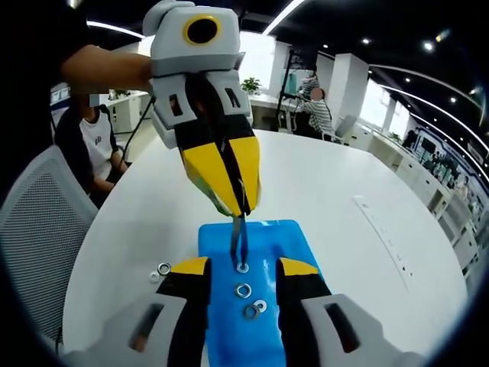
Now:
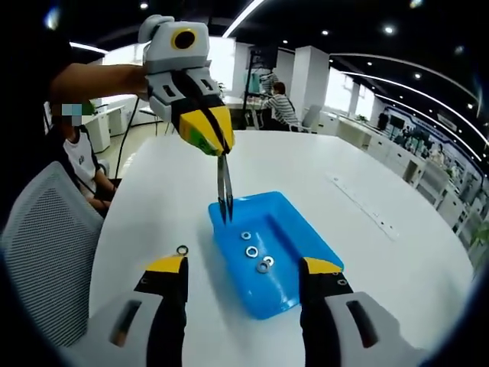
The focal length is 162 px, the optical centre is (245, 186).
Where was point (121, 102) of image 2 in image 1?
hidden
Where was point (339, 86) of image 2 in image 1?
[376, 100]
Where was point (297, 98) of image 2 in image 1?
[333, 105]
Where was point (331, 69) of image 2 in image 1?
[370, 81]
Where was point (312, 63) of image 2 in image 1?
[352, 72]
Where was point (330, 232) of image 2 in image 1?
[345, 276]
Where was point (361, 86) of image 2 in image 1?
[397, 103]
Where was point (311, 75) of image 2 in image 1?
[349, 84]
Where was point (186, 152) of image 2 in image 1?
hidden
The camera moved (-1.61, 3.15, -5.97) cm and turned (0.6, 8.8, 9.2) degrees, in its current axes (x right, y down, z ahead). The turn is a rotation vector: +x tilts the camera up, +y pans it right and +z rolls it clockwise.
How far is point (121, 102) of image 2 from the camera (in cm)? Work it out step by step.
Match in image 1: hidden, so can't triangulate
Depth ≈ 284.2 cm
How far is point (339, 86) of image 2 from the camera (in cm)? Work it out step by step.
Match in image 1: (376, 100)
Lens distortion: too large to triangulate
Depth ≈ 381.2 cm
